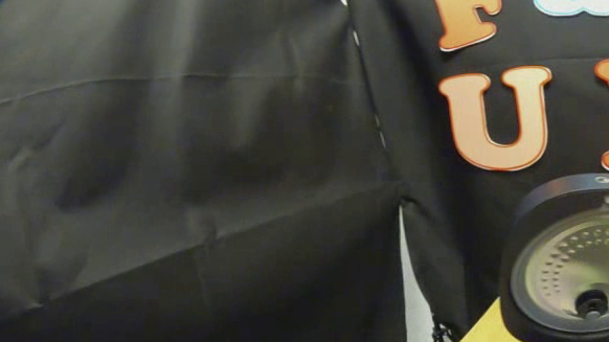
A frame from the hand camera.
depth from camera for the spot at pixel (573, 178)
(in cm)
Roughly 23 cm from the viewpoint.
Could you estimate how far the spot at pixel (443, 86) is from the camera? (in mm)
Roughly 942 mm from the viewpoint.
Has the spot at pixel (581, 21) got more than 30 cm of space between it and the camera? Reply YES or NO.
YES
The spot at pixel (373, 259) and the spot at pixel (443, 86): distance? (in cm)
That's roughly 67 cm.
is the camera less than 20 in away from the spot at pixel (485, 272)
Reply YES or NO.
NO
